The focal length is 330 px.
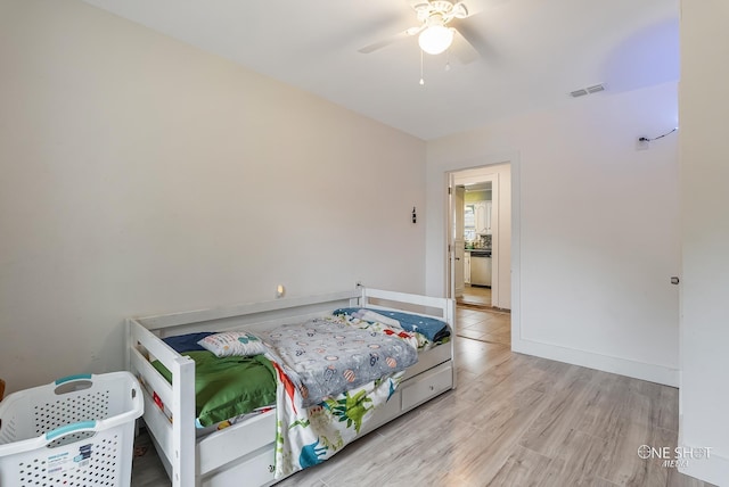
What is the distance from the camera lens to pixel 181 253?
7.12ft

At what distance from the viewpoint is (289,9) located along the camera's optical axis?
1861 mm

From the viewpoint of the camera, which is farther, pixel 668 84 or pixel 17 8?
pixel 668 84

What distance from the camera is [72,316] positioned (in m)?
1.79

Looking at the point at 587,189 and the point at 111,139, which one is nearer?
the point at 111,139

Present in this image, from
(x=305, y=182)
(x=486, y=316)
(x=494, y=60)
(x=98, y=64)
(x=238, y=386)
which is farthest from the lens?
(x=486, y=316)

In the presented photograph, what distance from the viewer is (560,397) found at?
2.48 metres

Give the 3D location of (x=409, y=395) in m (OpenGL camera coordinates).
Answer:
(0.30, -1.01, -2.22)

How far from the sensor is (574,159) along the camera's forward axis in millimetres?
3148

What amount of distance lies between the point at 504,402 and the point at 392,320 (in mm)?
984

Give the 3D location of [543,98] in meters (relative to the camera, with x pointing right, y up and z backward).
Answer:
(1.62, 1.31, -3.01)

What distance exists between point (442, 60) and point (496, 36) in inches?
15.5

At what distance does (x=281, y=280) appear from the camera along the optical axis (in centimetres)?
271

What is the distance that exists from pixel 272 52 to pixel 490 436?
9.34 feet

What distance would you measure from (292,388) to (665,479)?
1.87 meters

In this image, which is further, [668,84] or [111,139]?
[668,84]

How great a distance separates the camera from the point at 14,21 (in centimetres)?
164

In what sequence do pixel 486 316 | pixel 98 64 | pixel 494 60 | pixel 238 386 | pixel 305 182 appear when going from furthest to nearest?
pixel 486 316 → pixel 305 182 → pixel 494 60 → pixel 98 64 → pixel 238 386

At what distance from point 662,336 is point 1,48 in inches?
184

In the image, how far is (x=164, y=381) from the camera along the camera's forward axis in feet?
4.76

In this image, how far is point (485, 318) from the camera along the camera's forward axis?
500cm

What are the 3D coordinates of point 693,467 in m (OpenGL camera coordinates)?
(1.64, -1.12, -1.66)

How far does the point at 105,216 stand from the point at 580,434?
3068 millimetres
